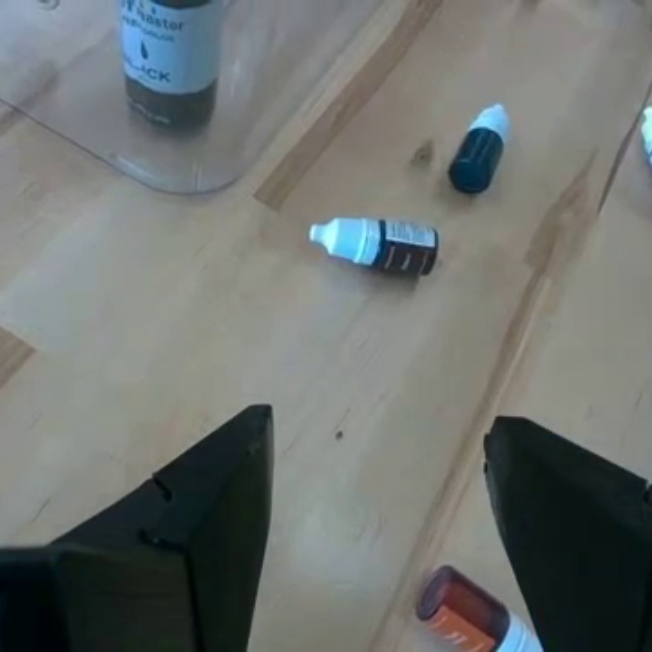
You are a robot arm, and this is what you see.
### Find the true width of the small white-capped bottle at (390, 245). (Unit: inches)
0.7 inches

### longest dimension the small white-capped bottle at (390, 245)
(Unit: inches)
1.9 inches

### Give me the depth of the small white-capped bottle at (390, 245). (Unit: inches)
8.7 inches

